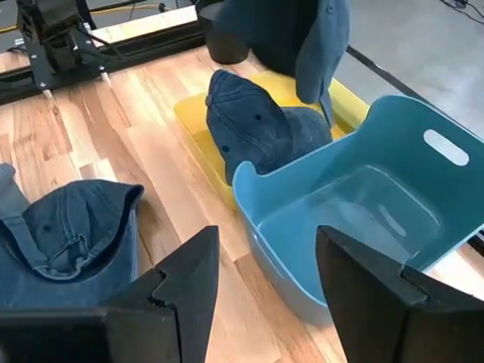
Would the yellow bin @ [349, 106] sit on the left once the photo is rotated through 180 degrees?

yes

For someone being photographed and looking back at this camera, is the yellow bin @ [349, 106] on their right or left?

left

